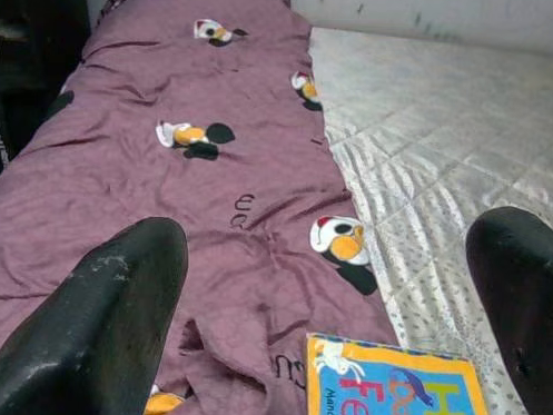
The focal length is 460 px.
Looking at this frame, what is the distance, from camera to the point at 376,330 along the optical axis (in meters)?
0.468

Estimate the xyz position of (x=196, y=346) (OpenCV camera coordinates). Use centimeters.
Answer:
(-6.9, 12.1, 39.5)

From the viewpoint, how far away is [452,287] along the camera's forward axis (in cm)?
56.2

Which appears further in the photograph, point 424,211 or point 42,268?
point 424,211

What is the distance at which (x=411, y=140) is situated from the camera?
0.855 m

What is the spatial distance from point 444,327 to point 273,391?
0.269 meters

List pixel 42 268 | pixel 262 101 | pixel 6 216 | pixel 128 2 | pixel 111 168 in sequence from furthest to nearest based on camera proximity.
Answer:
pixel 128 2 → pixel 262 101 → pixel 111 168 → pixel 6 216 → pixel 42 268

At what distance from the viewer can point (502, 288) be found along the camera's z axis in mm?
84

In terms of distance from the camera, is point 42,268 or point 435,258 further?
point 435,258

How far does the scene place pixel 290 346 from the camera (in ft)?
1.346

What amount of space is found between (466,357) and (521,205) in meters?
0.352

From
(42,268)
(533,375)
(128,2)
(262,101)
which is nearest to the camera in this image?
(533,375)

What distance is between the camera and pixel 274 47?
1.067 meters

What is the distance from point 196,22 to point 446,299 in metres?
0.859

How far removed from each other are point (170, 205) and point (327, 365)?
1.014ft

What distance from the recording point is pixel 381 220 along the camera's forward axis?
65.5 cm

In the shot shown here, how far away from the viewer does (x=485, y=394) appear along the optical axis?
45.0cm

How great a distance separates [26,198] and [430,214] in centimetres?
55.9

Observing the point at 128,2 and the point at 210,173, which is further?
the point at 128,2

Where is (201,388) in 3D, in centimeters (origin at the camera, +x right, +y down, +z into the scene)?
(-5.8, 14.3, 35.7)

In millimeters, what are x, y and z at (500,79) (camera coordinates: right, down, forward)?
(602, -345, 1192)

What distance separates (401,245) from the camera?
61.7 cm

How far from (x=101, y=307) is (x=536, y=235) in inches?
2.88
